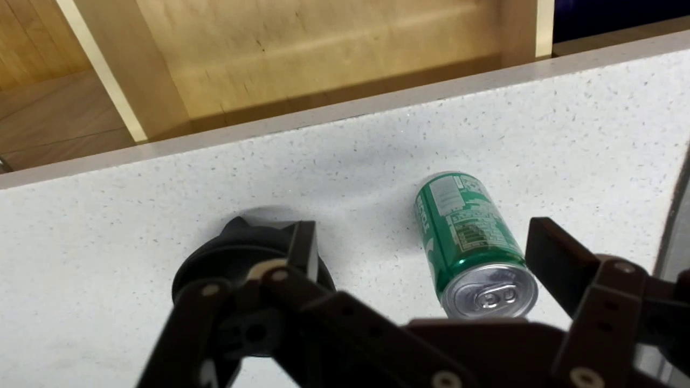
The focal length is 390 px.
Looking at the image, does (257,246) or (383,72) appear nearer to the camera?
(257,246)

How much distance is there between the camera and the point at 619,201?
31.1 cm

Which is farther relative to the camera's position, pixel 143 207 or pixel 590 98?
pixel 143 207

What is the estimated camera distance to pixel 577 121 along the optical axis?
276 mm

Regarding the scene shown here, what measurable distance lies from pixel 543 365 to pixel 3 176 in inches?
17.01

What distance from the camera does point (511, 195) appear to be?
31.0cm

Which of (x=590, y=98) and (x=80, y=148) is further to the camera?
(x=80, y=148)

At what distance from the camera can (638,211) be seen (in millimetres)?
316

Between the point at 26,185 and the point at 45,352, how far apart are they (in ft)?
0.743

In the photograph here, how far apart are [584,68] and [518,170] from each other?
0.264ft

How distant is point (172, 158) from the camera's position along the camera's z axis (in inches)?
11.68

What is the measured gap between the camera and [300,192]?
1.021 feet

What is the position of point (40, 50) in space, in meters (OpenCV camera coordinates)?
(-0.854, -0.385, 1.090)

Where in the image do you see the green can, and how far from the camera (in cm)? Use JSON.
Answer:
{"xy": [471, 229], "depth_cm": 23.5}

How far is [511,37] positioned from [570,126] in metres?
0.123

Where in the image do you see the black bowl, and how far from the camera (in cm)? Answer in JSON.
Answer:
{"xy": [229, 255], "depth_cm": 27.2}

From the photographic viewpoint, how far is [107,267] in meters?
0.357

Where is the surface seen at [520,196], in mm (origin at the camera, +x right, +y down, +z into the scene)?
(135, 5, 310)

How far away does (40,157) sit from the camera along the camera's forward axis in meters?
0.472
